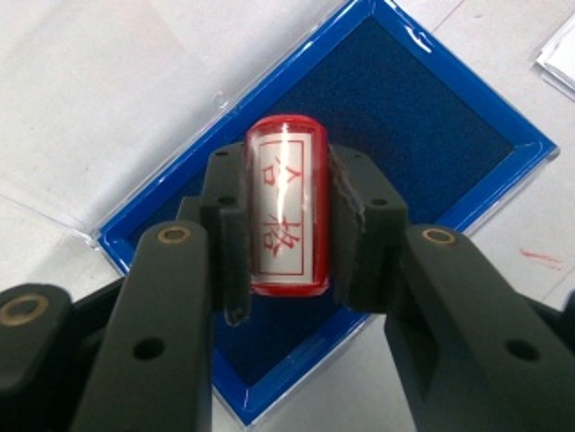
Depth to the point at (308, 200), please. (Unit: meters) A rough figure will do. 0.10 meters.
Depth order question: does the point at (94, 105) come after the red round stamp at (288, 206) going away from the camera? Yes.
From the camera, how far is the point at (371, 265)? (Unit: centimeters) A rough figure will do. 9 centimeters.
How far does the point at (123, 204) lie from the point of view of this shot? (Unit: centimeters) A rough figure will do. 13 centimeters.
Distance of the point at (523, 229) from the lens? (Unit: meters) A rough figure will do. 0.14 meters.
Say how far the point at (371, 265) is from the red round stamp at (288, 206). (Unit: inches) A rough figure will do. 1 inch.
